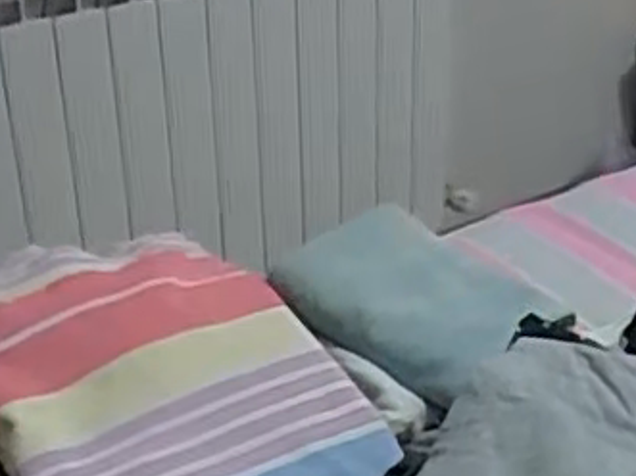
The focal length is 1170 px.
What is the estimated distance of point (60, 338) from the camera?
1042mm

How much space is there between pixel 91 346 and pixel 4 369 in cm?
7.5

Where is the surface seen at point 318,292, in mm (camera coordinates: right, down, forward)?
(0, 54, 1149)

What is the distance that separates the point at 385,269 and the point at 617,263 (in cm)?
40.2

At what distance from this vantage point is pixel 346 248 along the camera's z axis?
1.15m

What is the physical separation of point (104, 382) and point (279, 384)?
0.15 meters

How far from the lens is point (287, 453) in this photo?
0.96 meters

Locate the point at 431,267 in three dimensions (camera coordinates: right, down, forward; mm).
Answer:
(113, 30, 1159)

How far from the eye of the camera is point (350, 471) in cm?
96.7

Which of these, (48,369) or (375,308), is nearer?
(48,369)

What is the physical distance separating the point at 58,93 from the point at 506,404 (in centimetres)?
95.7

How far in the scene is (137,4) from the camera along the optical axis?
166.2 centimetres

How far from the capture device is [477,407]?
812 millimetres

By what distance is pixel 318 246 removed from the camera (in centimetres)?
115.2

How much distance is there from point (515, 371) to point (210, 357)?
0.31m

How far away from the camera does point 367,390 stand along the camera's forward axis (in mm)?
1041

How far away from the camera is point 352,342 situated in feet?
3.51

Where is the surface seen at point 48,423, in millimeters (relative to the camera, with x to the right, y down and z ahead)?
(-222, 153, 974)

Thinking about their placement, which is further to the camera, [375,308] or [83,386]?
[375,308]

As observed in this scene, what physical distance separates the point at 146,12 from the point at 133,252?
61.0cm
